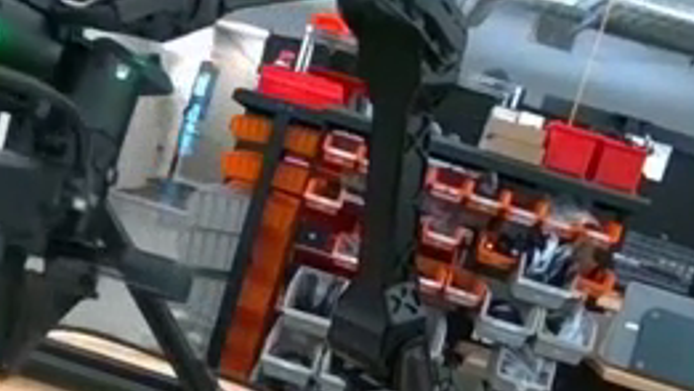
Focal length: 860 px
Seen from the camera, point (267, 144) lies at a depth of 2.63 m.
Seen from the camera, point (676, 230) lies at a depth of 4.30 m.
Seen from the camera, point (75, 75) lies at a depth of 0.48 m.
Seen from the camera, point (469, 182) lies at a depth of 2.34 m.
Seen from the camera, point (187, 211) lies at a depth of 2.79 m.
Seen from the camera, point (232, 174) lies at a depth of 2.71 m.
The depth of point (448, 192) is 2.33 m.
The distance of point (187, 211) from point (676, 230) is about 2.59 m.
